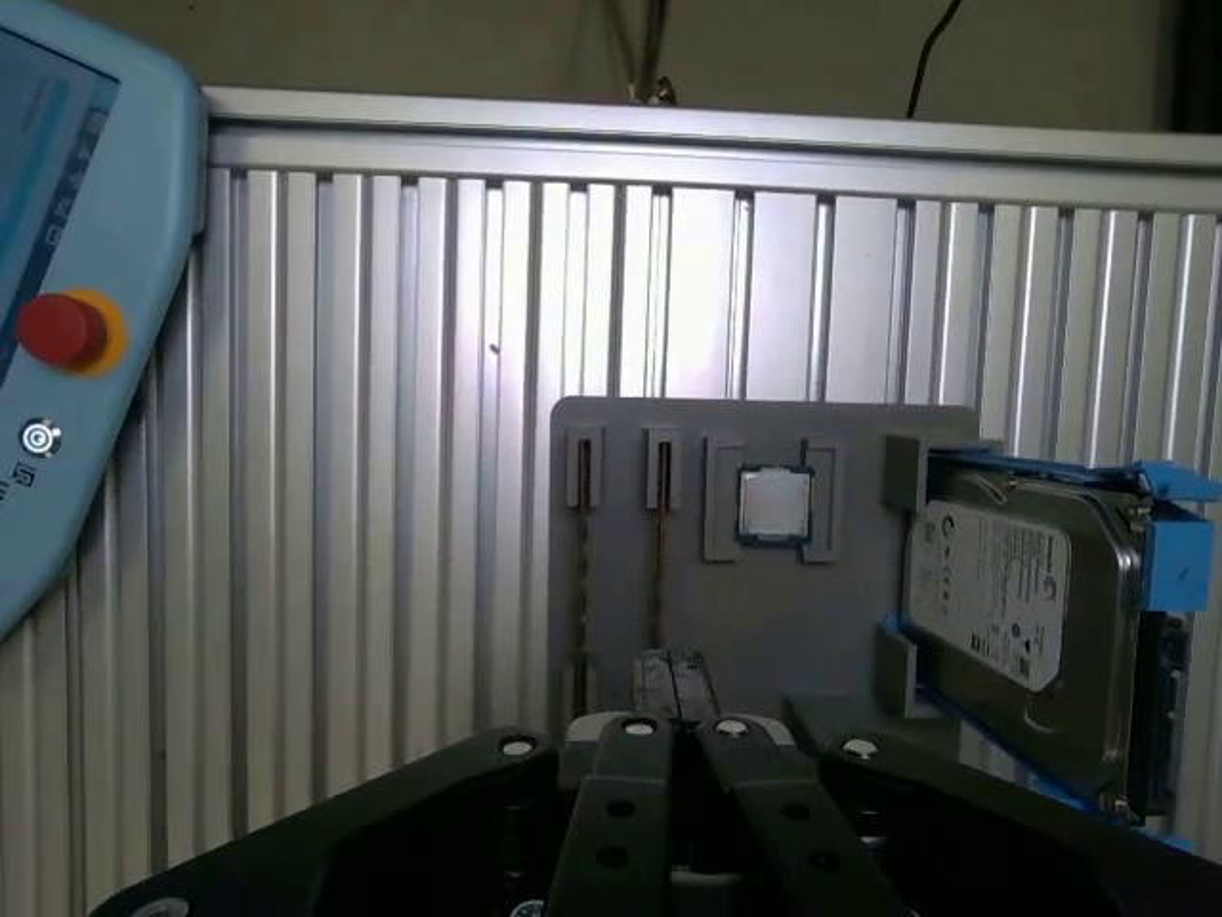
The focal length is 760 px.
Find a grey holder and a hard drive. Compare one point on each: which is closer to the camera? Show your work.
Grey holder: pixel (764, 430), depth ≈ 35.8 cm
Hard drive: pixel (1011, 600), depth ≈ 27.6 cm
Comparison: 27.6 < 35.8
Closer to the camera: hard drive
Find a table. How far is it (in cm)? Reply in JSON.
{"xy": [380, 478], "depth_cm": 36.5}
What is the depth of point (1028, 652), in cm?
26.6
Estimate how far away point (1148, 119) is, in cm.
114.6
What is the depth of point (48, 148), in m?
0.318
